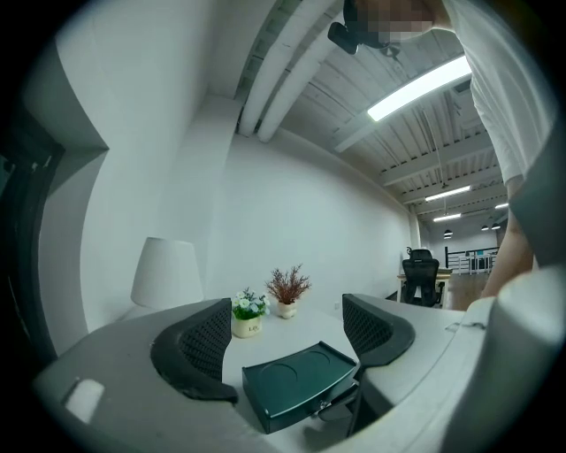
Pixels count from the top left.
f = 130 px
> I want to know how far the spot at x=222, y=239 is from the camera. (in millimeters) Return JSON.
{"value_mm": 1073}
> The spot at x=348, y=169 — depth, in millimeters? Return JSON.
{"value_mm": 2062}
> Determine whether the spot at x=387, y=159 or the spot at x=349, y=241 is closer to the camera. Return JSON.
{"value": "spot at x=349, y=241"}
